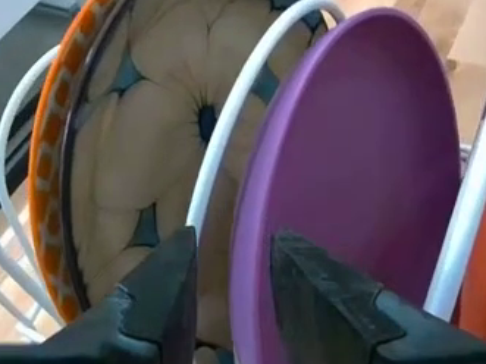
> Determine the axial distance between the fingertips and the purple plate at x=354, y=165.
[A] 1.8 cm
[B] 6.3 cm
[C] 3.4 cm
[D] 11.8 cm
D
> The patterned plate at x=63, y=77, left of the hand or right of it?
[A] right
[B] left
B
> To get my fingers lined up with the purple plate at x=354, y=165, which way and how far do I move sideways?
[A] left 6.8 cm
[B] right 6.8 cm
B
> Vertical misalignment, gripper frame, to the patterned plate at x=63, y=77: how much and which way?
[A] down 2.8 cm
[B] up 2.8 cm
B
> I'd like the distance from the camera to the patterned plate at x=63, y=77.
[A] 16.2 cm
[B] 23.5 cm
[C] 34.1 cm
A
